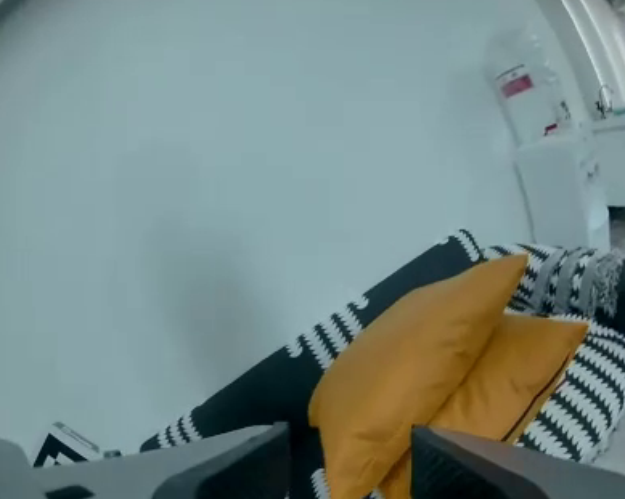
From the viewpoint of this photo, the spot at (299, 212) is 76.1 centimetres away.
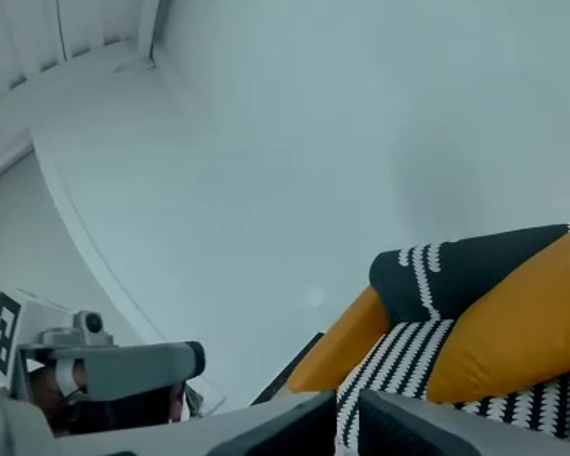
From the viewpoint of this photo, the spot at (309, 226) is 126.6 centimetres away.
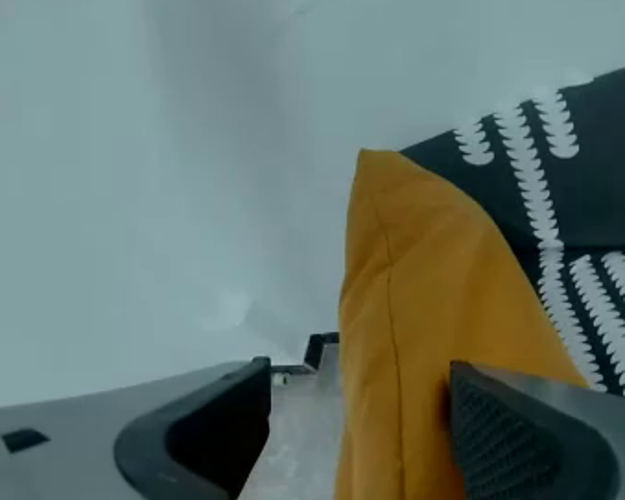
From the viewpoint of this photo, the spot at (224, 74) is 44.2 centimetres away.
